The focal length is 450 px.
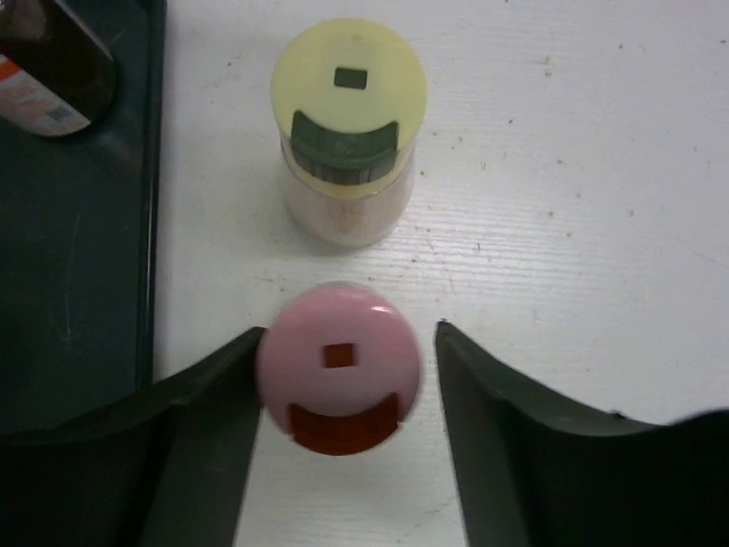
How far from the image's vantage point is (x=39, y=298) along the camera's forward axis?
8.83 inches

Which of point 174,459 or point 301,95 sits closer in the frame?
point 174,459

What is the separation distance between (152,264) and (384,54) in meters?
0.154

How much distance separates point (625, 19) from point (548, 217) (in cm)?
12.6

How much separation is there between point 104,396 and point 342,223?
150 mm

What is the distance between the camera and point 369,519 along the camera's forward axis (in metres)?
0.225

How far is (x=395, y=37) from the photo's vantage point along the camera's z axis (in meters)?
0.133

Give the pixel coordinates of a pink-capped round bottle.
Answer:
(338, 359)

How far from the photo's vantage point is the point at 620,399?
0.236m

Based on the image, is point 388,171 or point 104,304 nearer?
point 388,171

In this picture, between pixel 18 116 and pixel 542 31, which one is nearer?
pixel 18 116

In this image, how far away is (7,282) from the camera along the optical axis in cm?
22.4

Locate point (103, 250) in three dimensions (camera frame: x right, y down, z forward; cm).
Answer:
(-13.5, -1.4, 22.8)

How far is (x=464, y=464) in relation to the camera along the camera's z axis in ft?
0.345

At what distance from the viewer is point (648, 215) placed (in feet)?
0.804

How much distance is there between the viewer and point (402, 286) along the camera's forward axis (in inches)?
9.25

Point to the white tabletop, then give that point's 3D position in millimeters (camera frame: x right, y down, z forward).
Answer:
(570,171), at (112, -58, 245)

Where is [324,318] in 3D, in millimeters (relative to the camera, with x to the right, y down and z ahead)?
(-12, 11, 125)

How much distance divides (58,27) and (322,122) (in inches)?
5.61
